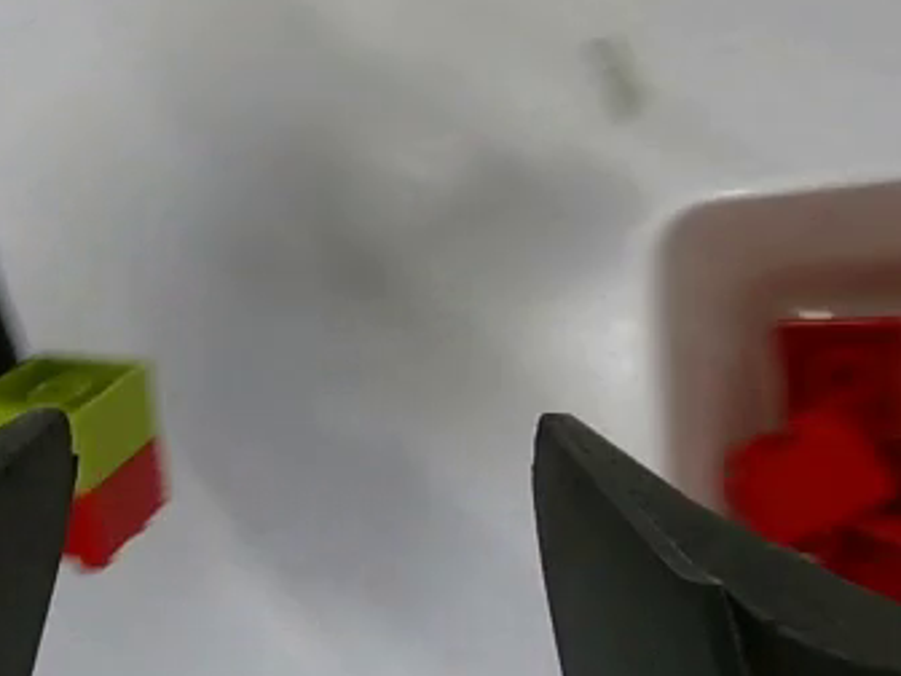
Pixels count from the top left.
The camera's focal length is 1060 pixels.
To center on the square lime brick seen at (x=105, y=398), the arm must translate left.
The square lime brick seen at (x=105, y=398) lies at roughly 23.8 cm from the camera.
